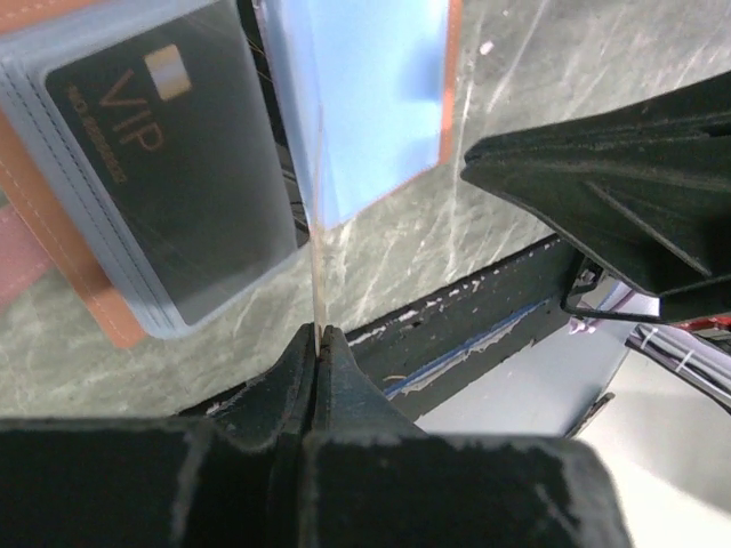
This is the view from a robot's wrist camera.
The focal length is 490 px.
Of the spot at 221,319 and the black card seen at 158,171, which sits deeper in the scene?
=> spot at 221,319
How far away does the spot at 498,236 sit from the point where this was shot? (Unit: mm) Just the number.
=> 312
The spot at 8,267 — depth? (Unit: mm) Just the number.
=> 126
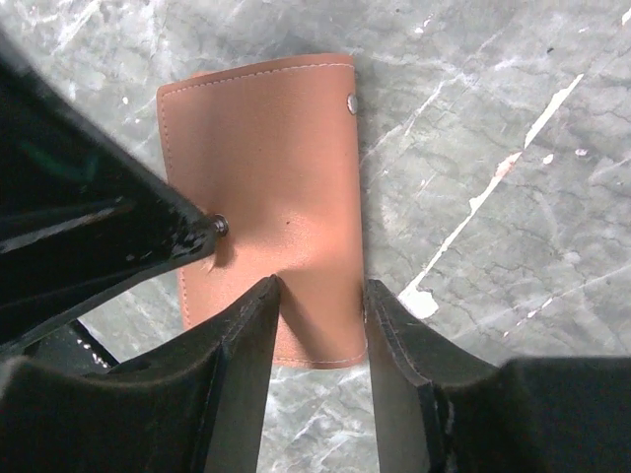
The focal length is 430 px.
How far away does the spot at 33,277 sit from the point where this was shot? (Unit: mm) Just the number.
=> 103
The spot at 487,131 — depth? (Unit: mm) Just the number.
=> 134
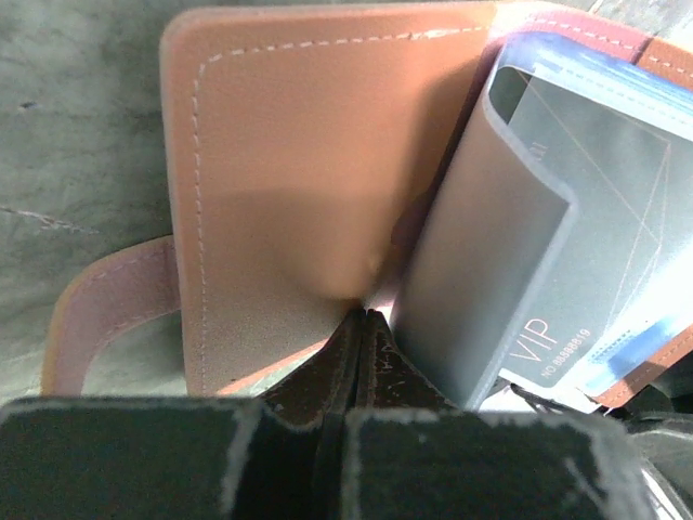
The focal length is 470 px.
How far away does the card holder seen at 284,164 sit from the point where this was shot? (Unit: mm) Just the number.
=> 79
The spot at 684,402 — depth? (Unit: mm) Just the number.
=> 173
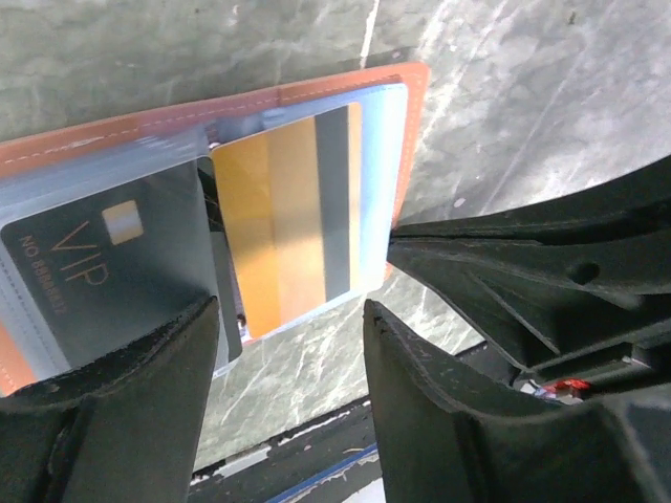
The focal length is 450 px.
How far away does the gold-striped card seen at 299,215 sit from the point where this was shot? (Unit: mm) Just the number.
=> 159
The spot at 141,394 — depth? (Unit: mm) Just the number.
=> 79
